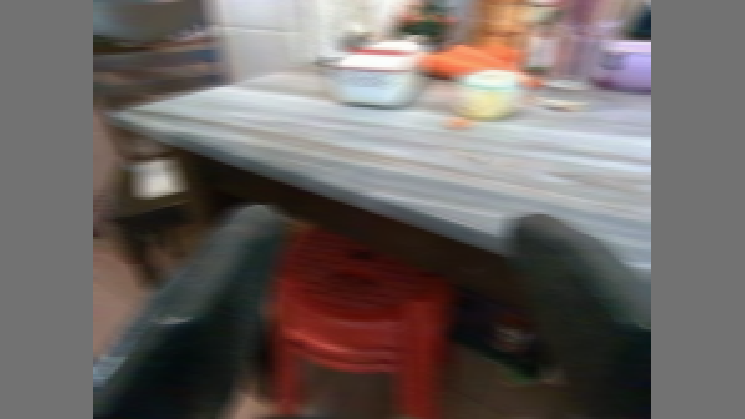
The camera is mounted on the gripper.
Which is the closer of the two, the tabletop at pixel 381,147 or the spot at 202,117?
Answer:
tabletop at pixel 381,147
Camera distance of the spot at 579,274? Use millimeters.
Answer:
70
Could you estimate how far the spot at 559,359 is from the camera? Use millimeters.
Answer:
77
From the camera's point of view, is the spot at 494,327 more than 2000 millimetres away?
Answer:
No.
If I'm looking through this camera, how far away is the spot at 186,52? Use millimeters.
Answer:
1050
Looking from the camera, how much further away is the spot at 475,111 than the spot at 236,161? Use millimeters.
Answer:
58
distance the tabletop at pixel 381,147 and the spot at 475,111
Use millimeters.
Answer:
144
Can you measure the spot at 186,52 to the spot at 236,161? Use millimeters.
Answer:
893
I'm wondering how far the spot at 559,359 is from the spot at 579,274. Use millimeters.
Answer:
21
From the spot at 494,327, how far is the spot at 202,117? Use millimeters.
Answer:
816
